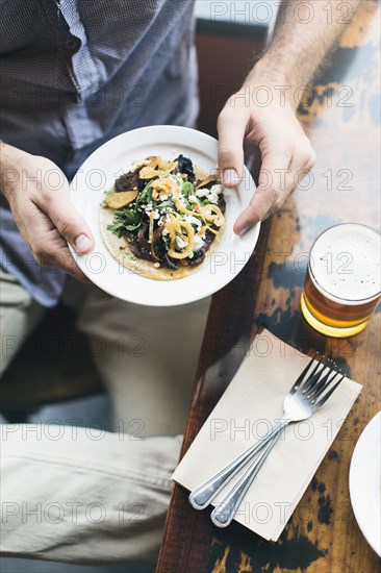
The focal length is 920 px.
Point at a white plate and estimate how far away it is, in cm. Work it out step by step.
Location: (121, 164)
Edges: (117, 136), (202, 297)
Apparent size = √((202 − 117)² + (297 − 136)²) = 182 px
Real size ≈ 18.0 cm
Depth = focal length × real size / apparent size = 920 × 18.0 / 182 = 91.0 cm
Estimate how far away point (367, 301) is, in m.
0.803
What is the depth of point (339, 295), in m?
0.819
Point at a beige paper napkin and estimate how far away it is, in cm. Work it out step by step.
Location: (253, 422)
Edges: (238, 522), (295, 349)
Apparent size = √((295 − 238)² + (522 − 349)²) = 182 px
Real size ≈ 16.2 cm
Depth = focal length × real size / apparent size = 920 × 16.2 / 182 = 81.9 cm
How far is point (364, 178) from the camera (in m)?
0.925
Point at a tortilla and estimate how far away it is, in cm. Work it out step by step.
Location: (142, 264)
Edges: (105, 245), (209, 254)
Apparent size = √((209 − 105)² + (254 − 245)²) = 104 px
Real size ≈ 10.3 cm
Depth = focal length × real size / apparent size = 920 × 10.3 / 104 = 91.1 cm
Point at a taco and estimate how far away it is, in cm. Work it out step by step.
Location: (162, 218)
Edges: (110, 252), (217, 181)
Apparent size = √((217 − 110)² + (252 − 181)²) = 128 px
Real size ≈ 12.6 cm
Depth = focal length × real size / apparent size = 920 × 12.6 / 128 = 90.6 cm
